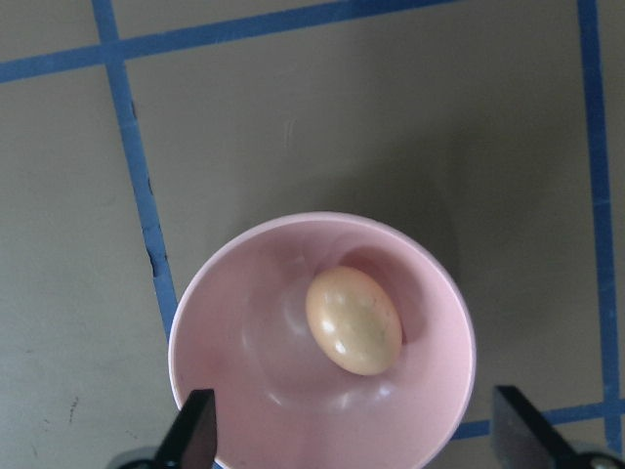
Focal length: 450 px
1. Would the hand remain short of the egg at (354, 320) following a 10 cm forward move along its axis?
No.
